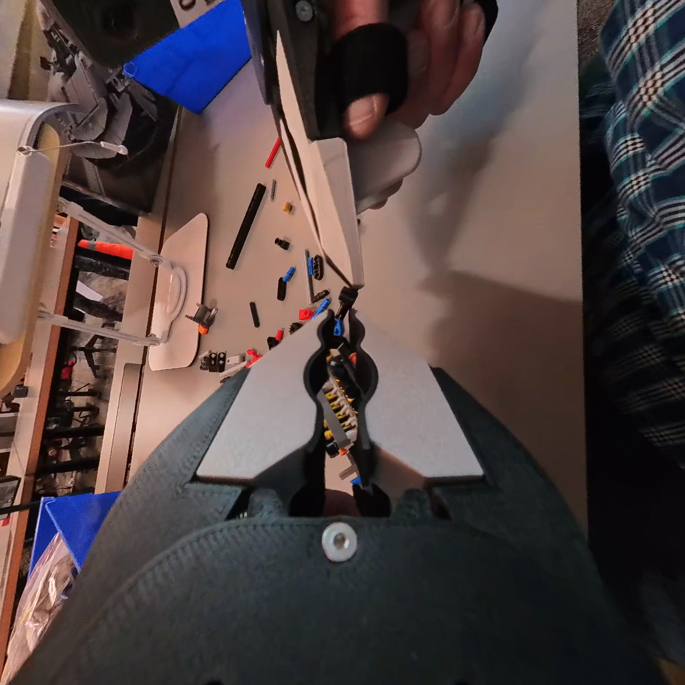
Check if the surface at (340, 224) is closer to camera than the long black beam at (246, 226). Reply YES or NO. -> YES
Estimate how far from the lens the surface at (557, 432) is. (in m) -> 0.139 meters
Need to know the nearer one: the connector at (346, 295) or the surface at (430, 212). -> The connector at (346, 295)
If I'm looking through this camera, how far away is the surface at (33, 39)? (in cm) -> 42.2 centimeters
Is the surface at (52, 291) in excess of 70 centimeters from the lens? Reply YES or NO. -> YES
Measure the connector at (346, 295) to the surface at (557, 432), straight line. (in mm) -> 121 millimeters
